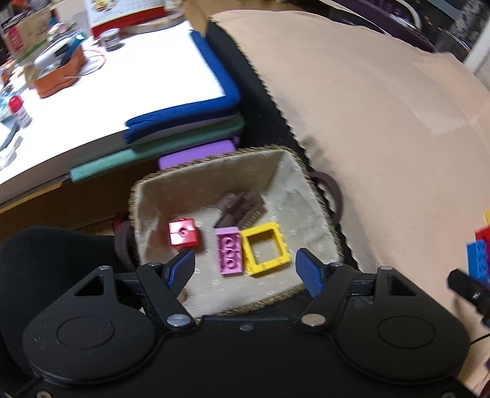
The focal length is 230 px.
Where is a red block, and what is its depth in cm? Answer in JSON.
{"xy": [182, 231], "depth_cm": 30.2}
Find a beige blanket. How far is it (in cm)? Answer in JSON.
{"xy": [388, 116], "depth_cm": 29.8}
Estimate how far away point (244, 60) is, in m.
0.379
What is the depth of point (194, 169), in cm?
28.7
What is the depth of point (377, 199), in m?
0.246
